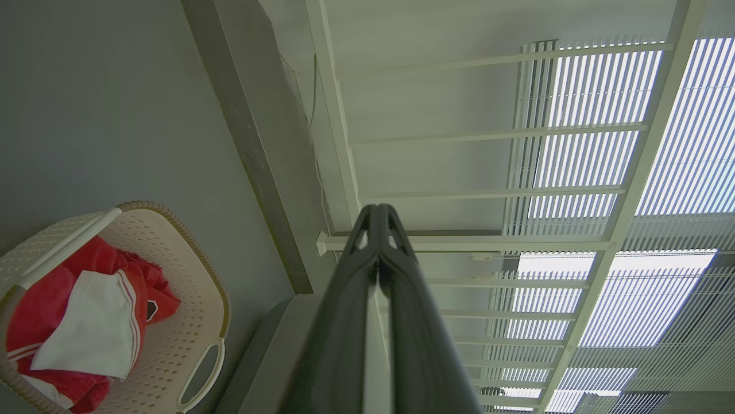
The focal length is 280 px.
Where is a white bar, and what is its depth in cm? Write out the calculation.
Location: (534, 191)
Edge pixels: (360, 198), (624, 188)
Size in the image = sqrt((624 - 360)^2 + (198 - 188)^2) = 264 px
True size: about 78.4 cm
Depth = focal length * true size / size in the image = 280 * 78.4 / 264 = 83.2 cm
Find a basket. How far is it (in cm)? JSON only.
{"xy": [139, 226], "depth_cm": 38.7}
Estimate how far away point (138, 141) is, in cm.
47.2
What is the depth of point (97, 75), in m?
0.408
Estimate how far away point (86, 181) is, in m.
0.392
